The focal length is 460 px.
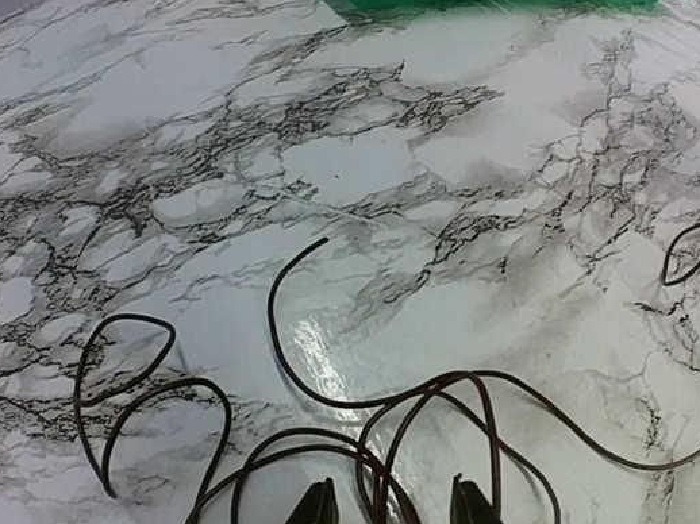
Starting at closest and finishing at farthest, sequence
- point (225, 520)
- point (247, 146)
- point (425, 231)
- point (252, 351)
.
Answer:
point (225, 520) < point (252, 351) < point (425, 231) < point (247, 146)

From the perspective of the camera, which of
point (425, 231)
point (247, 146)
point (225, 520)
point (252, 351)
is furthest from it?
point (247, 146)

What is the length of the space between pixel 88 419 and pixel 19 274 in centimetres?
7.5

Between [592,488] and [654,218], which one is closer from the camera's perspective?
[592,488]

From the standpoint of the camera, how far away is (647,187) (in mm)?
194

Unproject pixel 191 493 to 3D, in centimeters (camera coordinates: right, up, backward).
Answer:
(-4.9, -6.9, -12.0)

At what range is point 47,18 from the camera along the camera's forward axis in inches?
11.32

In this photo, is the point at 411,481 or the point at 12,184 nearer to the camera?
the point at 411,481

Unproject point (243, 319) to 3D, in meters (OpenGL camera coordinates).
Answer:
(-0.036, -0.019, -0.152)

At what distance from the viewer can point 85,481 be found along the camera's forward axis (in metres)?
0.119

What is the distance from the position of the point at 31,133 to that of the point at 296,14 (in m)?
0.179

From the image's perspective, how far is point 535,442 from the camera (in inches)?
5.10

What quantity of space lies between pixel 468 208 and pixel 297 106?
97 millimetres

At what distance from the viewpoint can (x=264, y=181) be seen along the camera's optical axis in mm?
186

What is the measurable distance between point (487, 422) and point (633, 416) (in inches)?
2.20

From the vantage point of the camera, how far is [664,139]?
217 millimetres

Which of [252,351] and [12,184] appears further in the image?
[12,184]

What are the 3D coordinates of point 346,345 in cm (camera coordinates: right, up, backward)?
(-0.1, -2.7, -14.8)

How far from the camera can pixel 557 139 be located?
0.208 metres

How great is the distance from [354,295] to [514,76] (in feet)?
0.559

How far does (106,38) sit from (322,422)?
0.937ft

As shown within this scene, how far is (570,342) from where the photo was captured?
0.488 ft

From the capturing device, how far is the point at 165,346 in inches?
5.73
